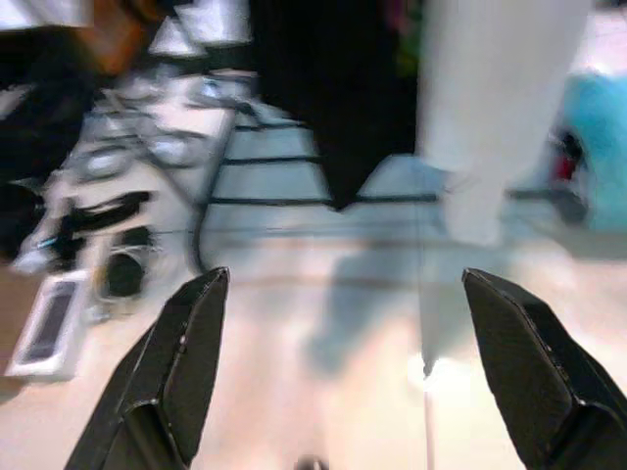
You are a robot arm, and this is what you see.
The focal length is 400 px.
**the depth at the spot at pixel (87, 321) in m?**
0.885

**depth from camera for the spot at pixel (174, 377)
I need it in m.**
0.071

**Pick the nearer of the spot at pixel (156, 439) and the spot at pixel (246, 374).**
spot at pixel (156, 439)

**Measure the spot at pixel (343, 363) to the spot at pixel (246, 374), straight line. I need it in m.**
0.193

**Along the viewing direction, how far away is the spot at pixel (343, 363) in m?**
0.782

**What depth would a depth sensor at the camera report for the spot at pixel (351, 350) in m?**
0.794

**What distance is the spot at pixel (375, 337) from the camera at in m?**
0.802

